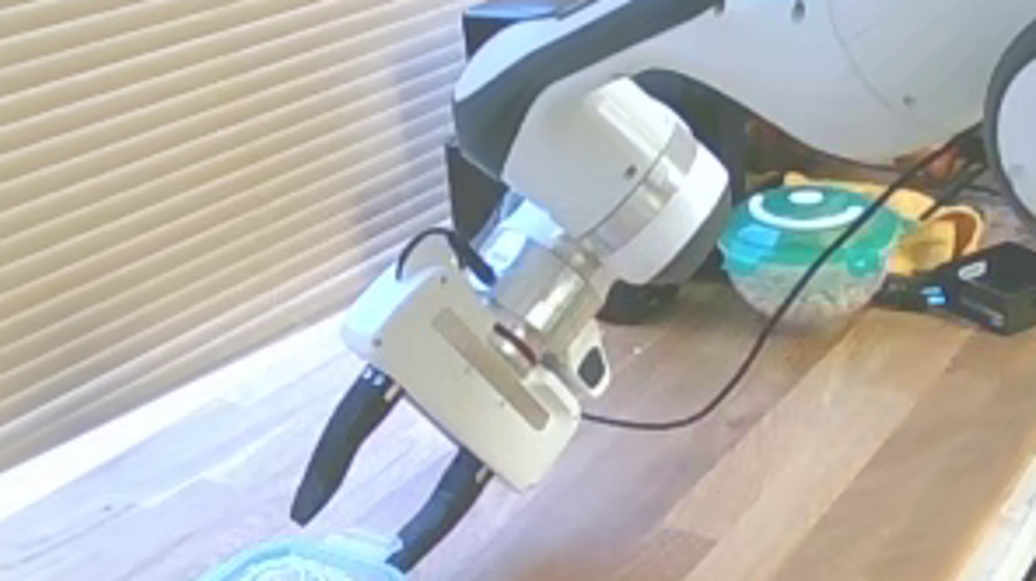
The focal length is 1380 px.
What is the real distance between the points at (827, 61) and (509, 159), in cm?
22.7
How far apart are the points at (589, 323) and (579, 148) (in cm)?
15.4
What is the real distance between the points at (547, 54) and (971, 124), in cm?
23.5
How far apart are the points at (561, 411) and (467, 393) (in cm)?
8.7
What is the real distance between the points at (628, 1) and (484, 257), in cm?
23.2
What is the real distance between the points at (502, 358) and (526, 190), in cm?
13.1
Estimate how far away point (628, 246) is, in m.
0.811
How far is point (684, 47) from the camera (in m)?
0.679
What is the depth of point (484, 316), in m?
0.861
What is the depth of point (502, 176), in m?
0.804
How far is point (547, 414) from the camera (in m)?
0.934
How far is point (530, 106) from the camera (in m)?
0.762
